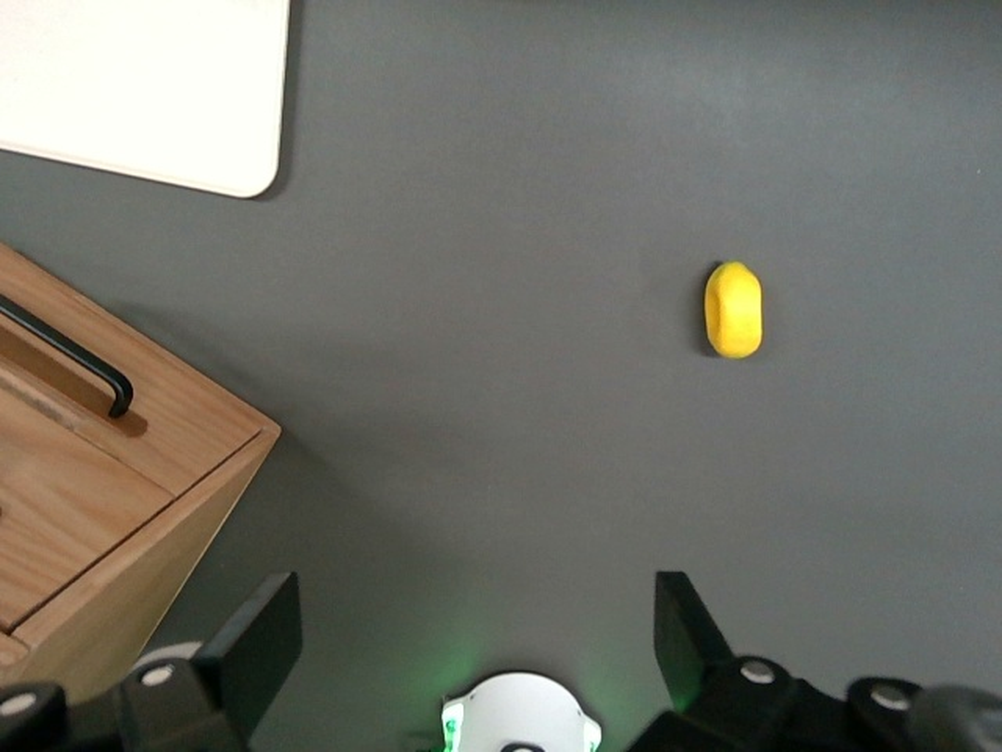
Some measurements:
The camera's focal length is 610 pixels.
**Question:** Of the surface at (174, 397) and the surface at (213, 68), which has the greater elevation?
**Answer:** The surface at (174, 397)

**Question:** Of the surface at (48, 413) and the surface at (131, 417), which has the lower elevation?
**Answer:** The surface at (131, 417)

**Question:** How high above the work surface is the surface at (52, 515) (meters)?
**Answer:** 0.236 m

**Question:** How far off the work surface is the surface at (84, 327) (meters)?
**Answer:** 0.044 m

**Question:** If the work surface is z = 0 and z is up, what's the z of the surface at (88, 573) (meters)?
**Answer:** 0.259 m

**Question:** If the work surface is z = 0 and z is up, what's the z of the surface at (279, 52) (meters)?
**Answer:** 0.000 m

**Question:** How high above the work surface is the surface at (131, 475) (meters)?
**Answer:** 0.171 m

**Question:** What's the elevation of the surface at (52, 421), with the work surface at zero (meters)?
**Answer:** 0.166 m

